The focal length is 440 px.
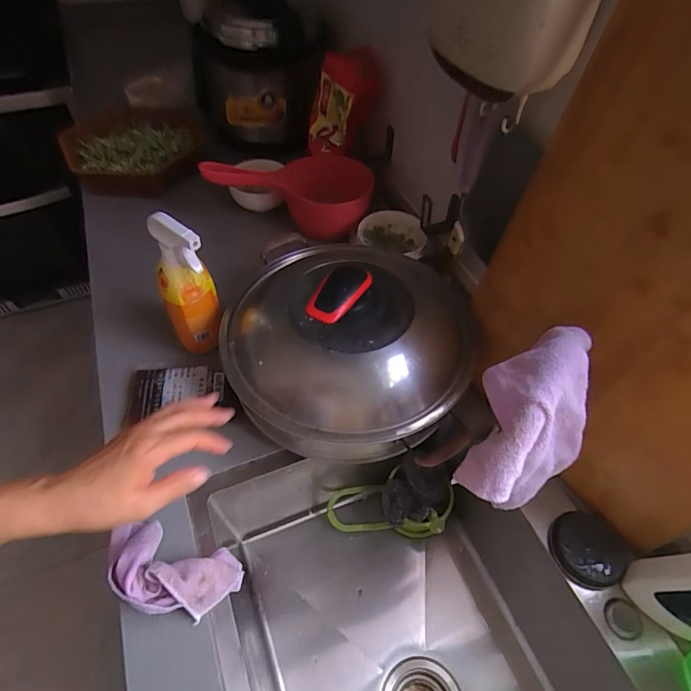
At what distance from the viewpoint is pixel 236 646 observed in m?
0.451

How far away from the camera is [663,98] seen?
35.7 cm

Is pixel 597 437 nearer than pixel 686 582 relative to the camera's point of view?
No

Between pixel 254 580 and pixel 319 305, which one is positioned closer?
pixel 319 305

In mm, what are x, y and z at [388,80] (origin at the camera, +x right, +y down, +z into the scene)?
(68, -418, 689)

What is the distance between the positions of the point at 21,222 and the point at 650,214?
1678 mm

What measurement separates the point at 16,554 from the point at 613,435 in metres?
1.258

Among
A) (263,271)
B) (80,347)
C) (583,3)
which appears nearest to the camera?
(583,3)

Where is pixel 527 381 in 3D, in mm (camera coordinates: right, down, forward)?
(147, 29, 351)

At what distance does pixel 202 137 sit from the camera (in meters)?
0.948

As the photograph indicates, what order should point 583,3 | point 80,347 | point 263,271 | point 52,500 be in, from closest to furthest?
1. point 52,500
2. point 583,3
3. point 263,271
4. point 80,347

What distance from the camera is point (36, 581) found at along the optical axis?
3.309 ft

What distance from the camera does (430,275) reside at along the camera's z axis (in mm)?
655

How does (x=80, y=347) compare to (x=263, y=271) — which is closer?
(x=263, y=271)

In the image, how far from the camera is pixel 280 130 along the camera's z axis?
0.896 meters

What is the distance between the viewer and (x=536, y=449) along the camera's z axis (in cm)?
35.6

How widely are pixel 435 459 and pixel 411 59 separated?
1.820 ft

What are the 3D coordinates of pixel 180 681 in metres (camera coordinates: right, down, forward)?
(-0.164, 0.333, 0.433)

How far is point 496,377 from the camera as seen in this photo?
15.85 inches

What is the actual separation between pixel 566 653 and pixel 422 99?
0.943 m

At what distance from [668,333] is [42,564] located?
1.303 m

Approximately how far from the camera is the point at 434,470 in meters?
0.676

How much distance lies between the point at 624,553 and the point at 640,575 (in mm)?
38
